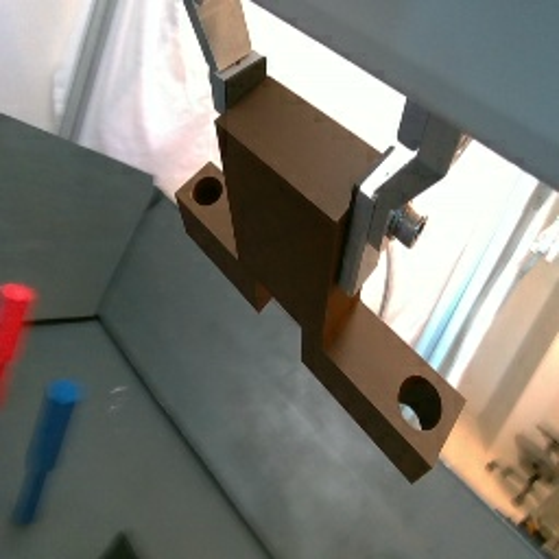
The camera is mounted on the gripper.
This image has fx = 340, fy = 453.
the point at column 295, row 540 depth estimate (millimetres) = 390
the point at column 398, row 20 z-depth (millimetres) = 65
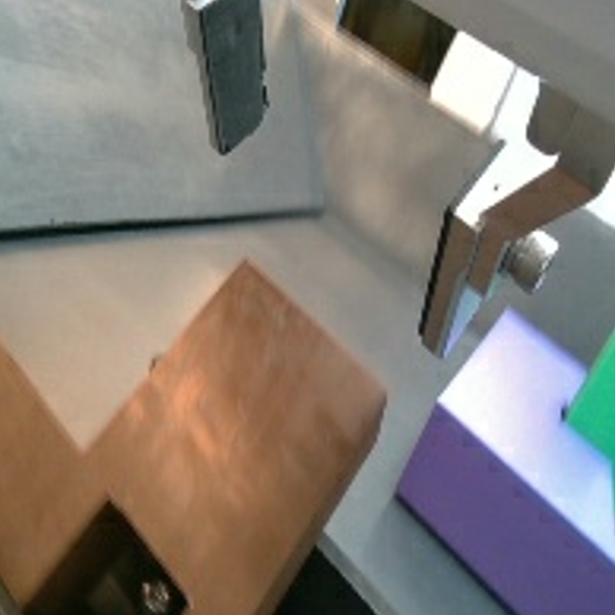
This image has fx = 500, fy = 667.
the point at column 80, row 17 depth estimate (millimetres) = 348
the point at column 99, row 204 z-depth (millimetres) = 334
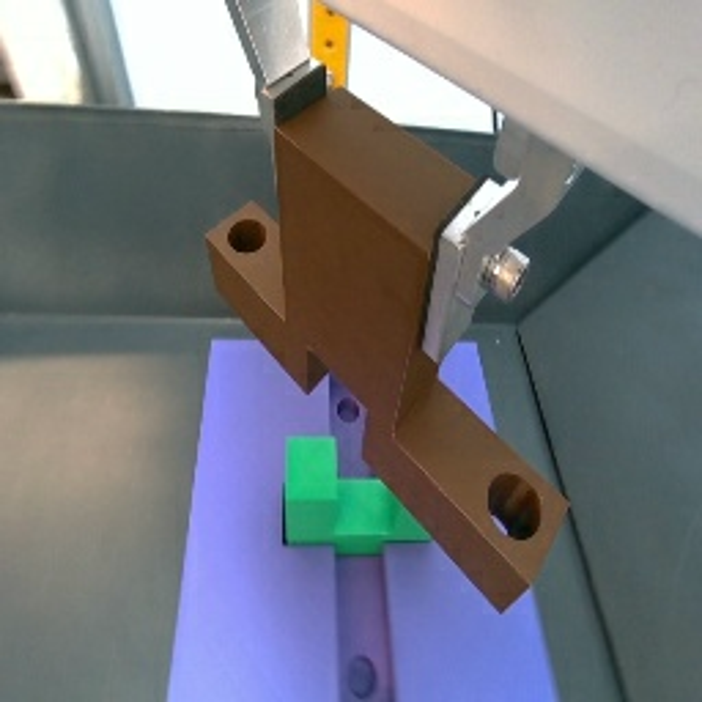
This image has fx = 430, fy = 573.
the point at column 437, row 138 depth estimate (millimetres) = 365
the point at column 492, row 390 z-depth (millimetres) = 425
